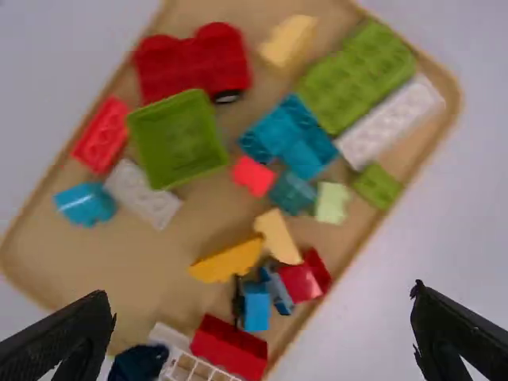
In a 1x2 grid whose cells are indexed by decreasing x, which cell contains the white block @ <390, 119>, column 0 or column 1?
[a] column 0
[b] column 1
a
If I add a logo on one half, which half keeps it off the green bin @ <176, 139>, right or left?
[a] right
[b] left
a
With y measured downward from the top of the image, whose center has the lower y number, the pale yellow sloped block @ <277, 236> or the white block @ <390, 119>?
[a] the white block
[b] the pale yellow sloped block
a
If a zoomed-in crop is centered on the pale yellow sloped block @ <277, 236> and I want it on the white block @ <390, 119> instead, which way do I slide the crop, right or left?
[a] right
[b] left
a
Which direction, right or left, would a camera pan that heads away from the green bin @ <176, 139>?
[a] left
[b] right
b
